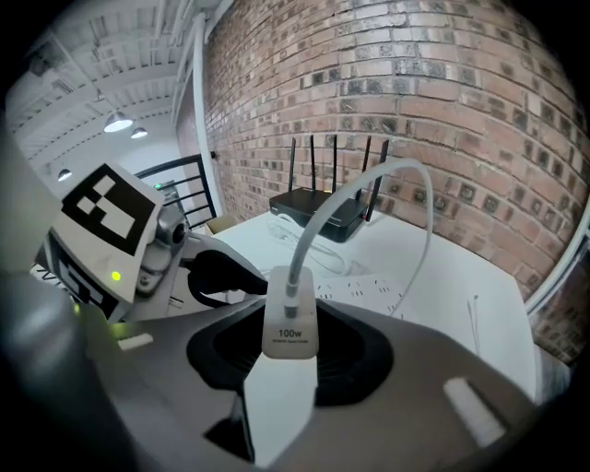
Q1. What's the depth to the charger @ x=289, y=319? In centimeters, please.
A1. About 7.5cm.

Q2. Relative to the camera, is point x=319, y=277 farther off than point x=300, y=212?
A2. No.

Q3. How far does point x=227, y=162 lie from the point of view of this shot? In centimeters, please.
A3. About 114.6cm.

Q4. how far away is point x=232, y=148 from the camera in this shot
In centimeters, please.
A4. About 97.0cm.

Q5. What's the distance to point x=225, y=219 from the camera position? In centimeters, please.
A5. About 139.4cm.

